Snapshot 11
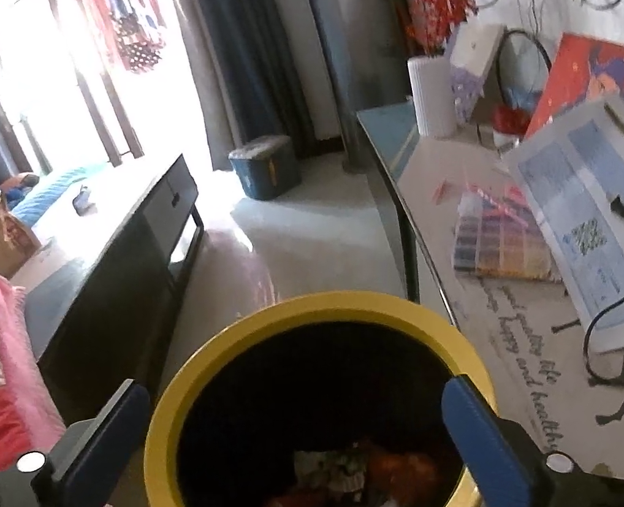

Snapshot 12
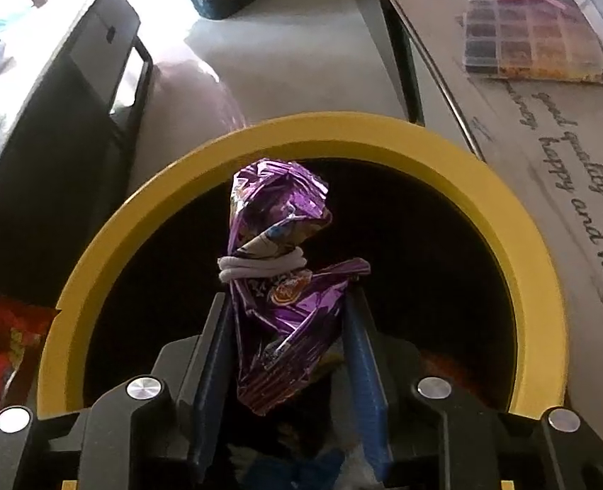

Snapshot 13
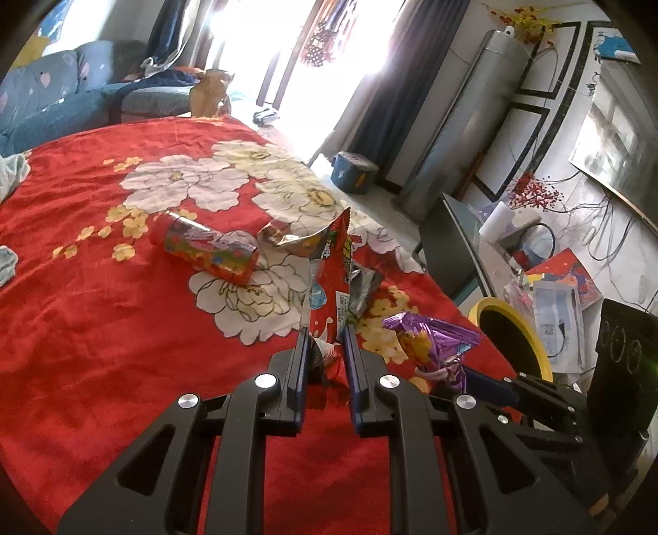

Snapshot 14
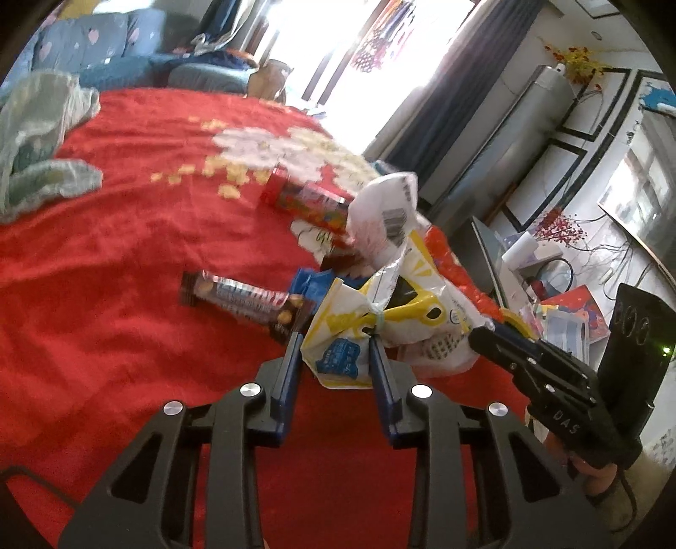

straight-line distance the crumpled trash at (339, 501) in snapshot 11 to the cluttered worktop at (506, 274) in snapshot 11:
13 inches
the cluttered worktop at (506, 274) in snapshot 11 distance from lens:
16 inches
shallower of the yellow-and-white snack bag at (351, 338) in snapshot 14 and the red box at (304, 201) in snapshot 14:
the yellow-and-white snack bag
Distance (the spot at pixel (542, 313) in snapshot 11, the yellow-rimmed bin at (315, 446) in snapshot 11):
12 inches
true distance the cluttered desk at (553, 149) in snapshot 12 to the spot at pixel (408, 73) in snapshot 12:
15 inches
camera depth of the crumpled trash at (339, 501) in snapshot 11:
14 inches
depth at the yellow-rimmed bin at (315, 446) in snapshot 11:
17 inches
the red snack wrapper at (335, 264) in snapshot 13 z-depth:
5 inches
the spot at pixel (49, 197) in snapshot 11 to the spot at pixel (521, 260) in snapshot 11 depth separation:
48 inches
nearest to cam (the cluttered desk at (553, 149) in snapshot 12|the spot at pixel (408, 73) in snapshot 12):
the cluttered desk at (553, 149) in snapshot 12
